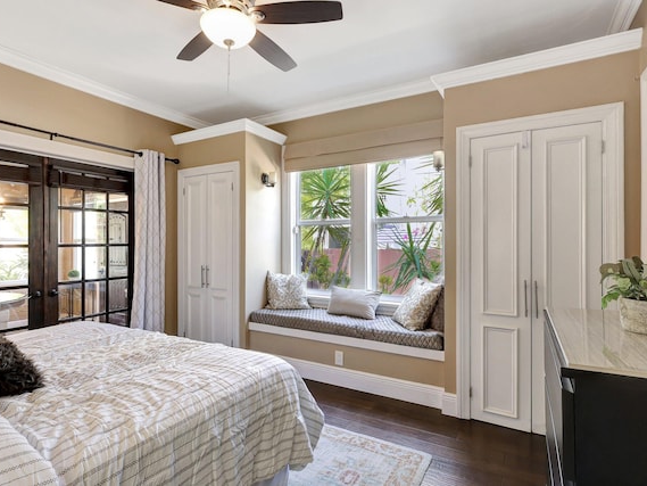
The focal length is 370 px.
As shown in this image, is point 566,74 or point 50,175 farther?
point 50,175

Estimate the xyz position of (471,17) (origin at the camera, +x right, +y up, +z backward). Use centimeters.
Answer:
(97, 148, -245)

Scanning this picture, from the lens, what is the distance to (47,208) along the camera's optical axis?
3.08m

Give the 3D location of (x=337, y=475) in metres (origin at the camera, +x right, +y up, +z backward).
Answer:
(0.07, -1.31, -2.07)

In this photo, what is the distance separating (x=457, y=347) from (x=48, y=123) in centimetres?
380

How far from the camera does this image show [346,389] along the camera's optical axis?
3.28 m

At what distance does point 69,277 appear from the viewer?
10.7 feet

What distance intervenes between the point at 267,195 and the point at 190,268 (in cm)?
119

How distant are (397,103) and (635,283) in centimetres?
268

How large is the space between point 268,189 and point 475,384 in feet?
8.86

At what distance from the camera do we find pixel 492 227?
265 cm

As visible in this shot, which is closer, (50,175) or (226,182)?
(50,175)

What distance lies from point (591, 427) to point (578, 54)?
92.2 inches

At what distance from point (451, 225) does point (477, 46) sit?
4.47 feet

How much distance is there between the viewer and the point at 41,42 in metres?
2.63

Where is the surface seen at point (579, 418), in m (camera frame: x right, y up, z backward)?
(0.72, -0.50, -1.07)

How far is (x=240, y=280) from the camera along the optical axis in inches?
146

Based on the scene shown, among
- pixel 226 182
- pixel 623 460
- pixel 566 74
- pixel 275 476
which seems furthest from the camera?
pixel 226 182

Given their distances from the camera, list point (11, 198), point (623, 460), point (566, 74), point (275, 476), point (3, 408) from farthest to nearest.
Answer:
point (11, 198) → point (566, 74) → point (275, 476) → point (3, 408) → point (623, 460)

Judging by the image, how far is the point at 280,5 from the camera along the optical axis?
185 centimetres

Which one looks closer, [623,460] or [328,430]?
[623,460]

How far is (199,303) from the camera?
13.1 ft

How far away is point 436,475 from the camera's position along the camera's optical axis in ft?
6.85
